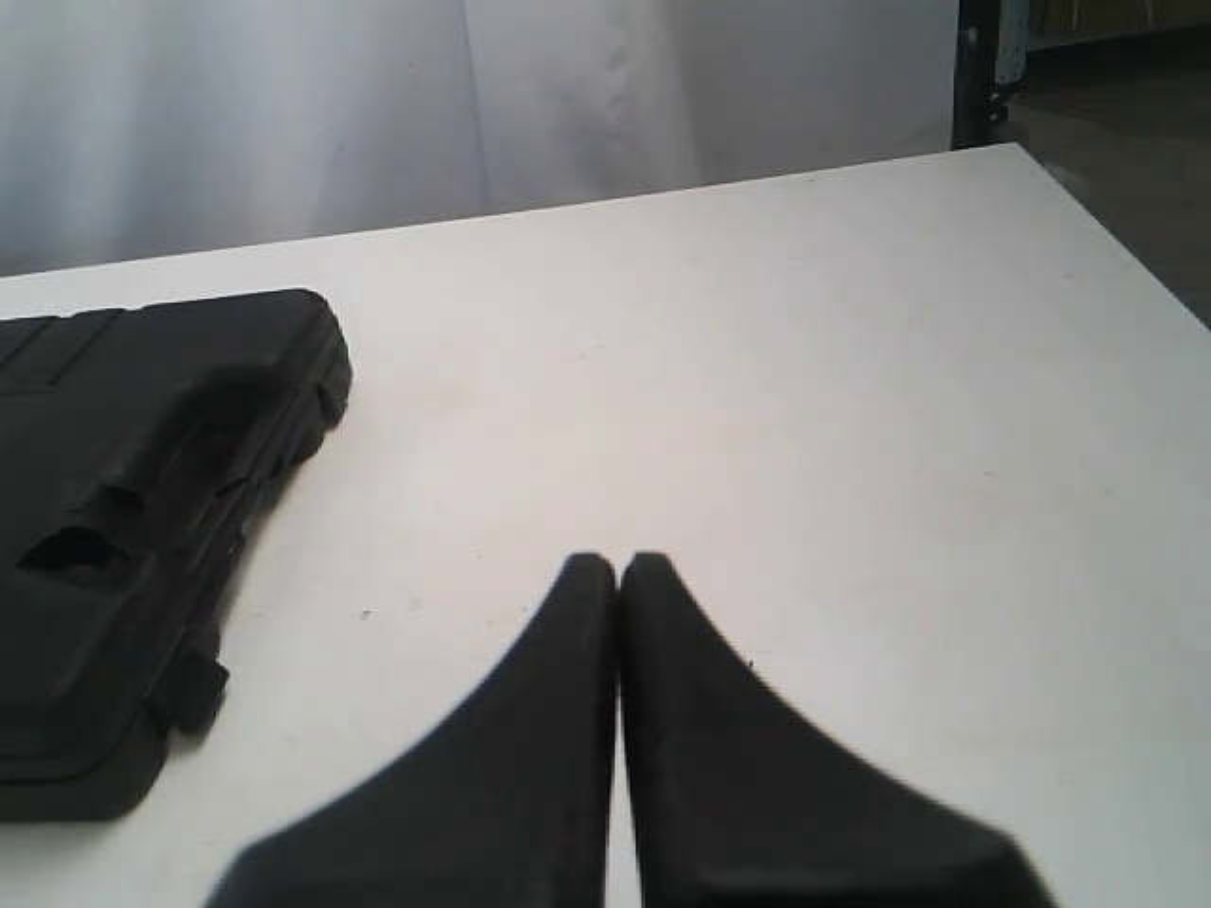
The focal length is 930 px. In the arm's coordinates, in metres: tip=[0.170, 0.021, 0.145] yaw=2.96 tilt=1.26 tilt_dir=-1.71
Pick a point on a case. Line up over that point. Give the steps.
Case: pixel (133, 513)
Spot straight below the gripper: below the picture
Offset right in the picture ≈ -0.205 m
Offset up in the picture ≈ 0.198 m
Picture right, in the arm's axes = (cos(yaw), sin(yaw)) = (cos(2.96), sin(2.96)) = (-0.984, 0.181)
Picture up, in the arm's axes = (-sin(yaw), cos(yaw)) = (-0.181, -0.984)
Move = offset right × picture right + offset up × picture up = -0.205 × (-0.984, 0.181) + 0.198 × (-0.181, -0.984) = (0.166, -0.232) m
Goal = tip + move = (0.170, 0.021) + (0.166, -0.232) = (0.336, -0.211) m
Distance to move = √(0.166² + (-0.232)²) = 0.285 m
Lined up to begin with (within 0.02 m)? 0.285 ≥ 0.02, so no
